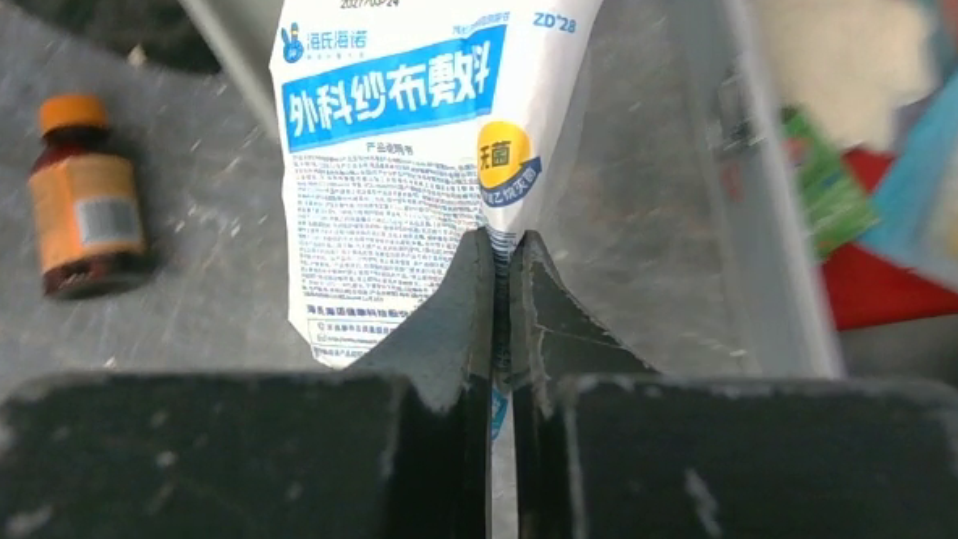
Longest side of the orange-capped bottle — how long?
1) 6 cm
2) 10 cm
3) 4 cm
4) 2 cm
2)
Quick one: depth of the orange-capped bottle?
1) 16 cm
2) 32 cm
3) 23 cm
2)
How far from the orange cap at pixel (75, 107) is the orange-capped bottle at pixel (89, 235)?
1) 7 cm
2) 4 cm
1)
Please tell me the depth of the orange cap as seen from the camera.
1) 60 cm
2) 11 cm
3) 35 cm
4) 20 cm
3)
